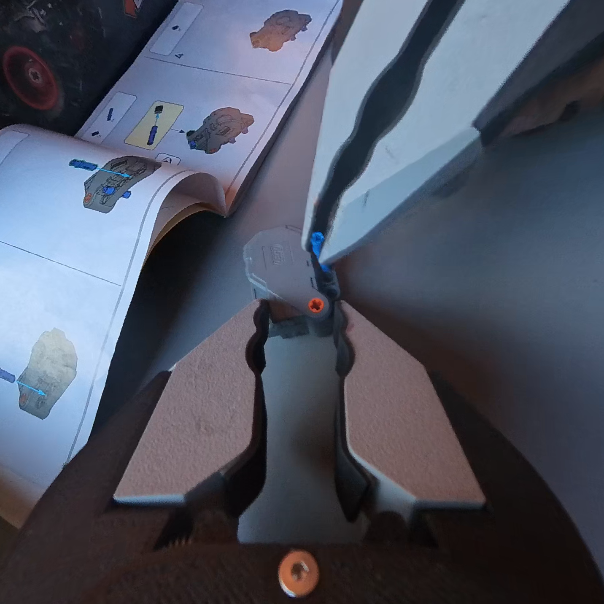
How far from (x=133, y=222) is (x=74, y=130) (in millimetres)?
136

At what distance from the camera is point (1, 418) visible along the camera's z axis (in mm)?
152

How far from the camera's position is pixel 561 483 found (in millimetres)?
124

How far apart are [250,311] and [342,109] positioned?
7.8cm

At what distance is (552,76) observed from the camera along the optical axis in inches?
3.66

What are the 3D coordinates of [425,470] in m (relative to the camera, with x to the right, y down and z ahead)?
(0.025, 0.034, 0.065)

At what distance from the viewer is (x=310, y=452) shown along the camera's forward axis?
140mm

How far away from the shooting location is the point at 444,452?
69mm

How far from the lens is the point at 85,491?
0.06 meters

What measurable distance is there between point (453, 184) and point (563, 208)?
2.79 inches

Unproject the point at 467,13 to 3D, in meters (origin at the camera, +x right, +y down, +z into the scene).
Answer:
(0.046, -0.079, 0.104)

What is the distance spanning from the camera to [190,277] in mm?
184

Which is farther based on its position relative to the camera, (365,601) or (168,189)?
(168,189)

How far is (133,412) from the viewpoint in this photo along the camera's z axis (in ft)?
0.26

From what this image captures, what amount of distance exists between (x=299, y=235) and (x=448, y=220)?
7.9 cm

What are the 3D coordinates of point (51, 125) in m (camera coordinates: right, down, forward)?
(-0.151, -0.105, 0.219)

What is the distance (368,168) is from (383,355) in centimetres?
6.3

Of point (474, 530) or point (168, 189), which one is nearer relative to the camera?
point (474, 530)

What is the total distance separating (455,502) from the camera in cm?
5.9

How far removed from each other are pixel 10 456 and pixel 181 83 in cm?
24.0
